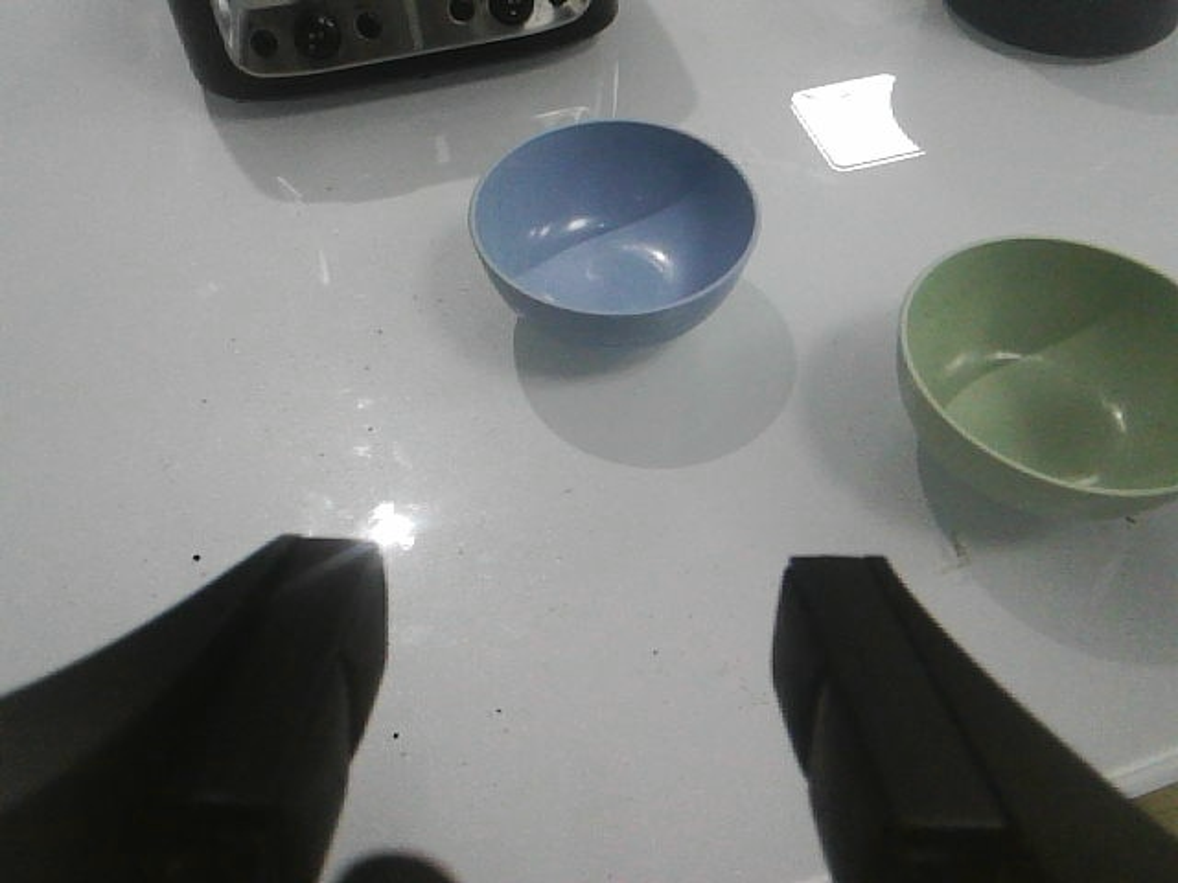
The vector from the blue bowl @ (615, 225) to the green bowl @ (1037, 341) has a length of 212 mm.
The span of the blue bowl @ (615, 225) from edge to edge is 130 mm.
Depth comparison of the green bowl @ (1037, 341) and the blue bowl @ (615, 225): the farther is the blue bowl.
